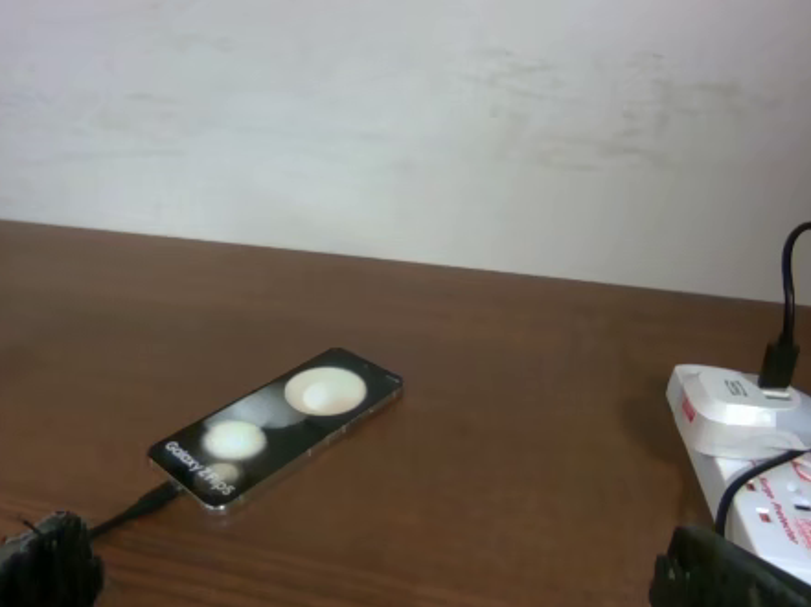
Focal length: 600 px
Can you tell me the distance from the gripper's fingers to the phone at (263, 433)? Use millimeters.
284 mm.

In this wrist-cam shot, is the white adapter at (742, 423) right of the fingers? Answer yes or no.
Yes.

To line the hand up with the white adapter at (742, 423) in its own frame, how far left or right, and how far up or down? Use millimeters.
Right by 196 mm / down by 111 mm.

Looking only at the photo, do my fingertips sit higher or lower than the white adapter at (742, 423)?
Lower.

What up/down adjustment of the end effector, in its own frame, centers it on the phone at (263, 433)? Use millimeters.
Down by 139 mm.

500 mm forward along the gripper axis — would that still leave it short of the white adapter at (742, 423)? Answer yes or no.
No.

